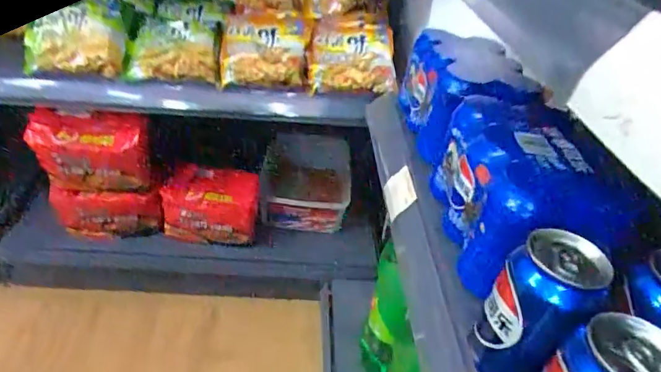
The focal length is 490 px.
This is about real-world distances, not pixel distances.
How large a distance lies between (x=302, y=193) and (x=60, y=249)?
1.803 feet

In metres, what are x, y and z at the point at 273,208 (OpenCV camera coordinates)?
(-0.125, 0.049, 1.063)

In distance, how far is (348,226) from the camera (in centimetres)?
106.9

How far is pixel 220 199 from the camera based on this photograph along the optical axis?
101.1 cm

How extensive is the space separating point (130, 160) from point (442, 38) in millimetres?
621

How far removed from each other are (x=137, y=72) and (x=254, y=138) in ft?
0.788

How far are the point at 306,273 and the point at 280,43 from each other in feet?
1.701

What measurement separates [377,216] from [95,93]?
59.6 centimetres

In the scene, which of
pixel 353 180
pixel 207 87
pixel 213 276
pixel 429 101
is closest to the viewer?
pixel 429 101

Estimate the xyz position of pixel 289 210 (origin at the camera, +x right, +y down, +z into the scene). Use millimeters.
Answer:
(-88, 53, 1064)

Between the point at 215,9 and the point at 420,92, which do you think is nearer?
the point at 420,92

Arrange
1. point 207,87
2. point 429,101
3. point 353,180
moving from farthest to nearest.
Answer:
point 353,180 → point 207,87 → point 429,101

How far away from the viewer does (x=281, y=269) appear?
1.125m

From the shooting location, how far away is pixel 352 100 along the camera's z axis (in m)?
0.867

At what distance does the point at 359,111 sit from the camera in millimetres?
869

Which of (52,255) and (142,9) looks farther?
(52,255)

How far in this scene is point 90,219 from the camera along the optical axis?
3.402ft

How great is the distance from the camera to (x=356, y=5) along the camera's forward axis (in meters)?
0.947

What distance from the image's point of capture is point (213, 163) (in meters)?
0.980

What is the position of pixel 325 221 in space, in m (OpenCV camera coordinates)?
(-0.012, 0.077, 1.071)

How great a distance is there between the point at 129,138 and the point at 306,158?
0.338 metres

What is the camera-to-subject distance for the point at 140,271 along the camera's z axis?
1.128m
